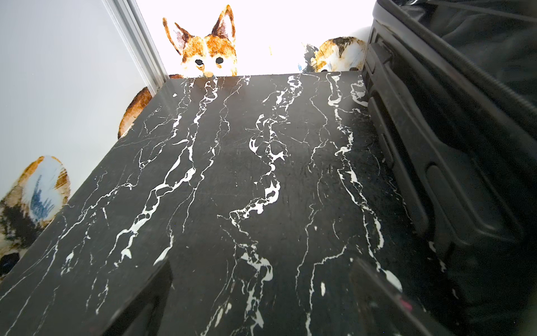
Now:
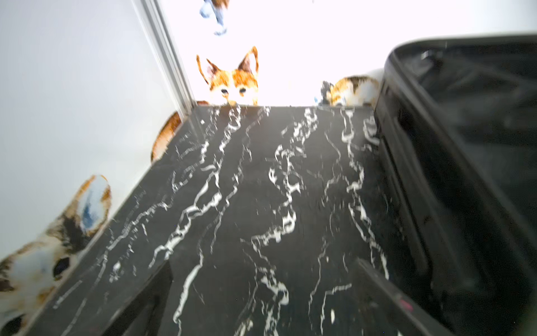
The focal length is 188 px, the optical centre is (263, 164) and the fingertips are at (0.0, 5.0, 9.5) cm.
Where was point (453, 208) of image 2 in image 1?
[461, 148]
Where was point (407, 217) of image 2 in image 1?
[403, 173]
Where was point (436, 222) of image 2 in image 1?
[441, 164]
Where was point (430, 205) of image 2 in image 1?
[433, 146]
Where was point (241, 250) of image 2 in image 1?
[218, 227]
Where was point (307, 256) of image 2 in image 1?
[293, 227]
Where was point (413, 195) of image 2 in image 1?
[411, 140]
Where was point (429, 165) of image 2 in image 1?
[428, 107]
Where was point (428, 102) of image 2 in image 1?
[429, 35]
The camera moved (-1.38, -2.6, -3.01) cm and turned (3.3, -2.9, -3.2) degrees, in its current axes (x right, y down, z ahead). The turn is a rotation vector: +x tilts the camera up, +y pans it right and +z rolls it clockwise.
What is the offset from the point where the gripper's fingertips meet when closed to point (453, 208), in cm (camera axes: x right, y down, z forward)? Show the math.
Match in image 1: (461, 148)
Lens distortion: small, but non-square pixels can throw off triangulation
Depth ≈ 13.6 cm
Right of the camera ≈ 13.8 cm
Down from the camera ≈ 3.0 cm
Offset = (right, down, depth) − fingertips = (13.8, 3.0, 13.6) − (0.0, 5.0, 9.5) = (13.8, -2.0, 4.1) cm
If I closed now, would that point be between the fingertips? no
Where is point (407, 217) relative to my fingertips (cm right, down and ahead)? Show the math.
Match in image 1: (403, 173)
Lens distortion: small, but non-square pixels can throw off triangulation
Depth ≈ 18.7 cm
Right of the camera ≈ 14.3 cm
Down from the camera ≈ 5.0 cm
Offset = (right, down, depth) − fingertips = (14.3, 5.0, 18.7) − (0.0, 5.0, 9.5) = (14.3, 0.0, 9.2) cm
If I closed now, would that point be between the fingertips? no
